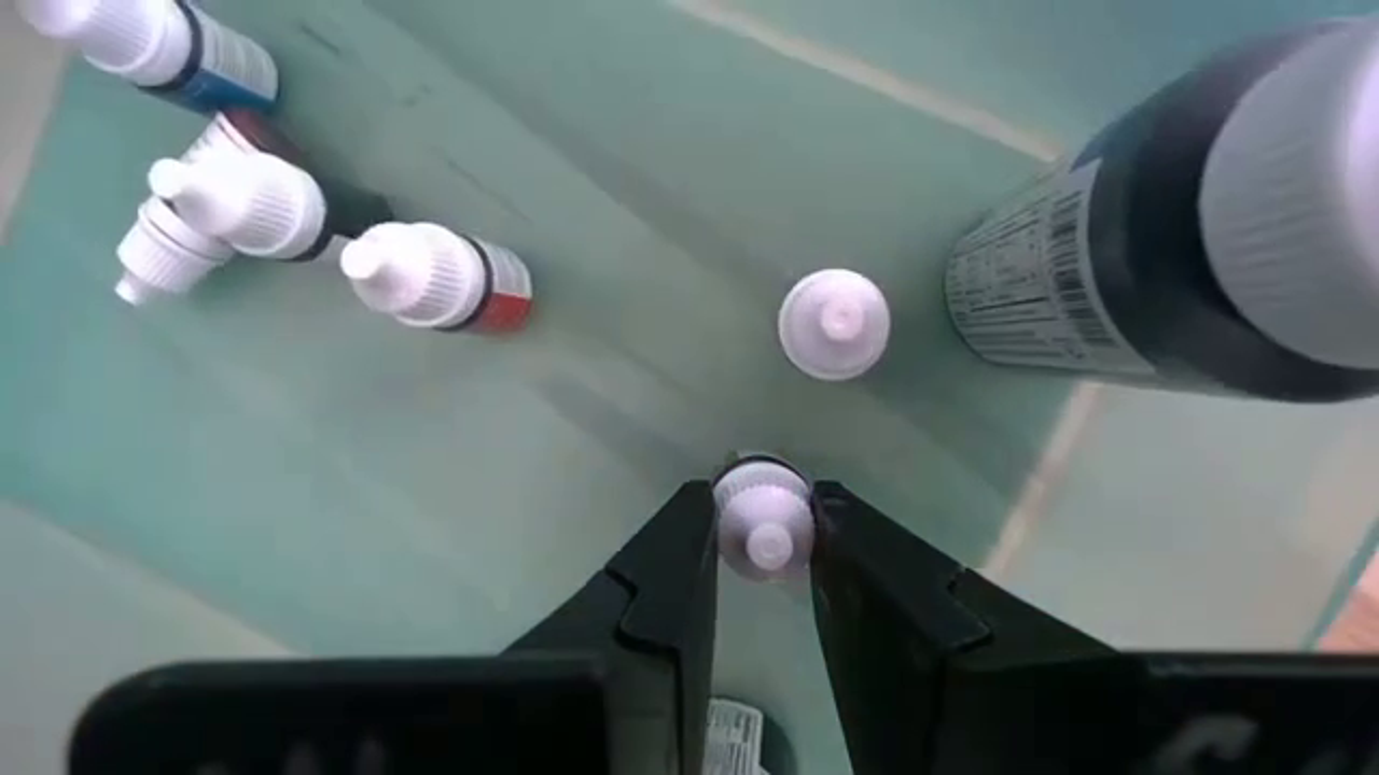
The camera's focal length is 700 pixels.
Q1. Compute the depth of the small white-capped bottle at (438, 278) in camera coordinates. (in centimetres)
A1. 11.5 centimetres from the camera.

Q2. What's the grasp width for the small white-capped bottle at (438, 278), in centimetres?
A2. I'd say 1.7 centimetres.

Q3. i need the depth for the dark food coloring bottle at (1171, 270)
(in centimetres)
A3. The depth is 6.3 centimetres.

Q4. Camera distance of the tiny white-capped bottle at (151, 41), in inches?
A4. Approximately 5.0 inches.

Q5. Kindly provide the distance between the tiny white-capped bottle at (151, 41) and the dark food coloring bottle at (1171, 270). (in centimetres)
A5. Estimated: 16.4 centimetres.

